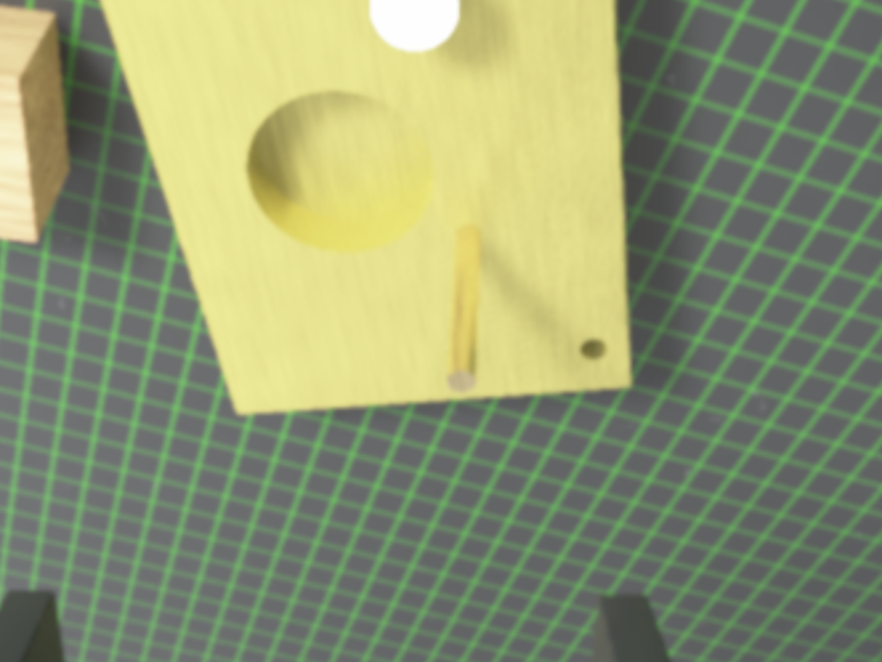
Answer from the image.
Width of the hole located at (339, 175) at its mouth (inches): 1.7
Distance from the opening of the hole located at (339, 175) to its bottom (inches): 0.5
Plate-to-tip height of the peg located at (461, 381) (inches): 2.0
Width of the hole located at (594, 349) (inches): 0.3
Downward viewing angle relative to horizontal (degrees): 50
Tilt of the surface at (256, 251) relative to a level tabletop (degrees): 0
